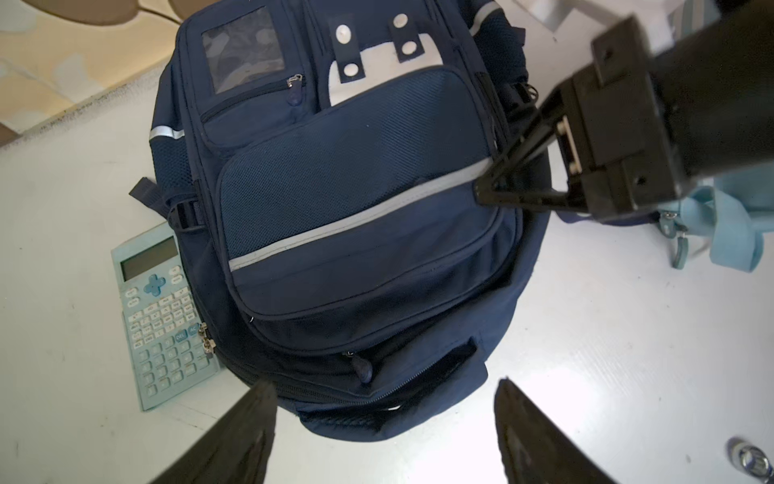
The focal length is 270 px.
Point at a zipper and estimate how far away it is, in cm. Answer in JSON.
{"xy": [291, 84], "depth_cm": 24.8}
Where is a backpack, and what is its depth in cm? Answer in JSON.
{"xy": [337, 113], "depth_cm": 21.7}
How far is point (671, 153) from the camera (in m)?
0.108
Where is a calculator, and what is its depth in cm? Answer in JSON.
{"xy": [173, 361], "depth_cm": 26.7}
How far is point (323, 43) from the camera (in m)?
0.251
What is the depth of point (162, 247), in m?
0.298
